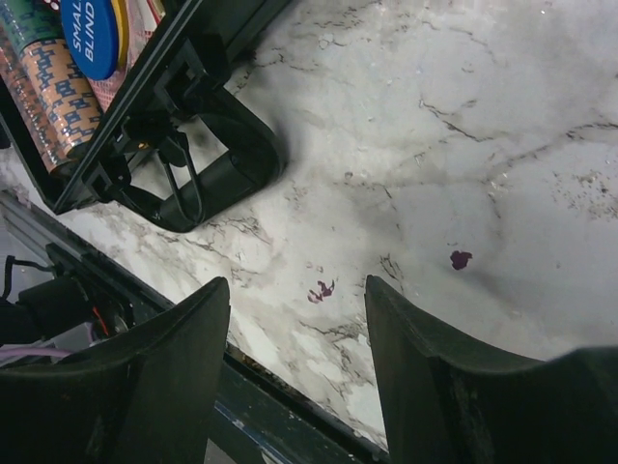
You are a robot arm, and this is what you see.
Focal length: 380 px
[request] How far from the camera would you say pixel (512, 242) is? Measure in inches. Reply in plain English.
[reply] From the lens, pixel (512, 242) is about 5.5 inches away.
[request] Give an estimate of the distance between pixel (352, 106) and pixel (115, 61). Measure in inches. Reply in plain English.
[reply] The vector from pixel (352, 106) to pixel (115, 61) has a length of 4.6 inches.
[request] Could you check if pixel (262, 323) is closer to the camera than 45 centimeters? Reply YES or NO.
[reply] YES
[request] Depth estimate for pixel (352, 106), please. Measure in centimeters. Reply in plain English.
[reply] Pixel (352, 106) appears at a camera distance of 16.0 centimeters.
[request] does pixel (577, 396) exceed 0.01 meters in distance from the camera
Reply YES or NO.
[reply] YES
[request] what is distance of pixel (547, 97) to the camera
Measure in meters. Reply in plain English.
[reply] The camera sees pixel (547, 97) at a depth of 0.117 meters.
